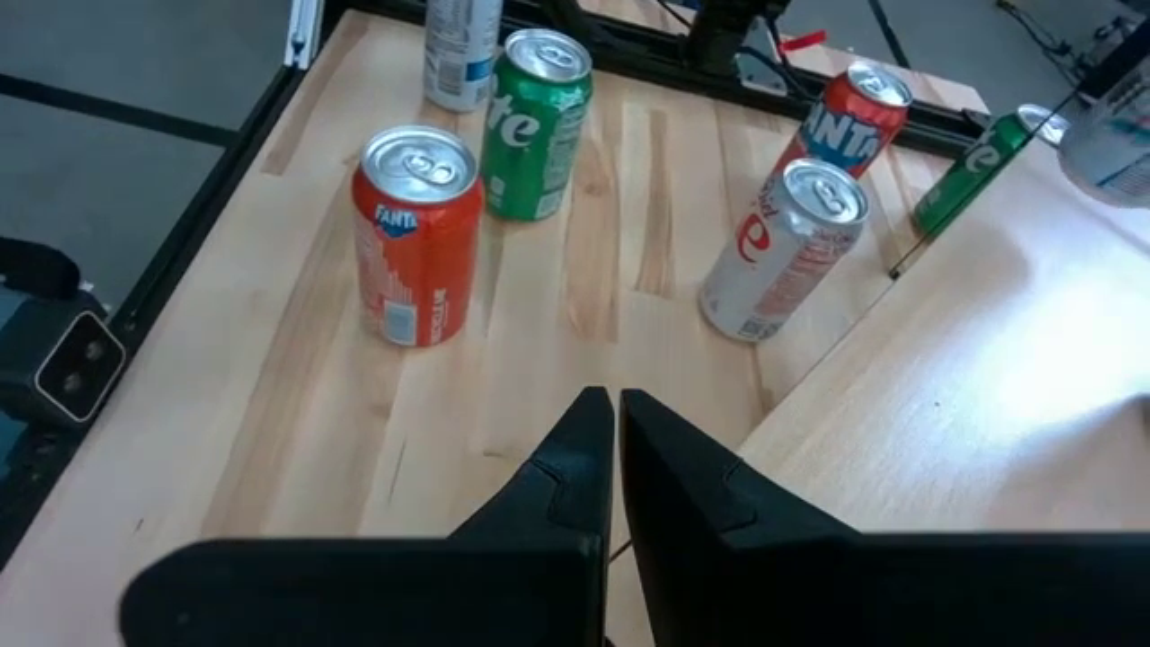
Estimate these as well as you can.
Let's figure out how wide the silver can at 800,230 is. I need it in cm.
6 cm or so.
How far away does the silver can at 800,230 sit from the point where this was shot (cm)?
Somewhere near 33 cm.
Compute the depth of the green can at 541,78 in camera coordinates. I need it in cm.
Looks like 35 cm.
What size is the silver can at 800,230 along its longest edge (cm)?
Estimated 13 cm.
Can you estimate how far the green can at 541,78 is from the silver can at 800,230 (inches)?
Approximately 7 in.
